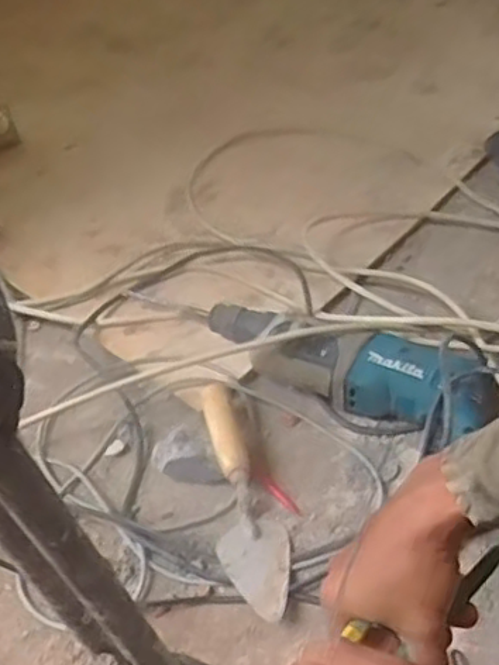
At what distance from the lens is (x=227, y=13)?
1530mm

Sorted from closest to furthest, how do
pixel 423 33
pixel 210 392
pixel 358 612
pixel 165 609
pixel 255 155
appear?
1. pixel 358 612
2. pixel 165 609
3. pixel 210 392
4. pixel 255 155
5. pixel 423 33

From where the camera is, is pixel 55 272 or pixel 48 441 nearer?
pixel 48 441

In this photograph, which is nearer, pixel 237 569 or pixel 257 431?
pixel 237 569

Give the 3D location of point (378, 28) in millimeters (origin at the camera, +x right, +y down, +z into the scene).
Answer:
(227, -528, 1432)

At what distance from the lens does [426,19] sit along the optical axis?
1470 mm

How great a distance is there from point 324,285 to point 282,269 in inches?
2.29

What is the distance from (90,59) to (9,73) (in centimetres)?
14.4

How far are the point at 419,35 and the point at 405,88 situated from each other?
0.166m

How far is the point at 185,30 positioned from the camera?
4.870 ft

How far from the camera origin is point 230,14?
152.2 cm

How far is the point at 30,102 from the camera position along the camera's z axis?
135.4 cm

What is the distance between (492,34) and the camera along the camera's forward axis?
4.658 feet

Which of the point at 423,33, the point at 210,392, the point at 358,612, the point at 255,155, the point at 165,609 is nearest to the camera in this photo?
the point at 358,612

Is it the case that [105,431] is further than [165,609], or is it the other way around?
[105,431]

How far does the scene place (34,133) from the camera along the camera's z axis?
1286mm

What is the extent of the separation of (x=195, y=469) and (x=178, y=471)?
18mm

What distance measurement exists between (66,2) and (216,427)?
1041 mm

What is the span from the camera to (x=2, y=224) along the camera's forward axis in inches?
45.90

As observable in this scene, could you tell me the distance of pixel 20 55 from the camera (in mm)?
1439

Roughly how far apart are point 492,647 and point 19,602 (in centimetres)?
46.3

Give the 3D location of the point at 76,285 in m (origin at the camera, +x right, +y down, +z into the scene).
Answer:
(-0.224, -0.060, 1.061)

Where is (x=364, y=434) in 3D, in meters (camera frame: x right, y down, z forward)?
(0.130, 0.116, 0.890)
